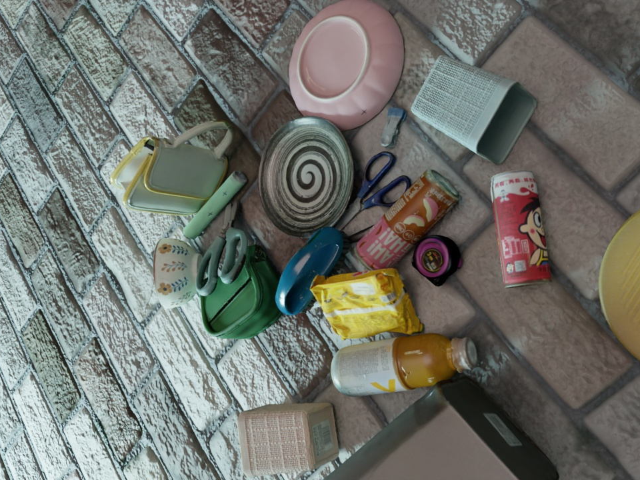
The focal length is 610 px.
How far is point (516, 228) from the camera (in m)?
0.69
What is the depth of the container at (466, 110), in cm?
74.1
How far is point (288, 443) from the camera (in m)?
0.81
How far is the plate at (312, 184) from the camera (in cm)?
89.9
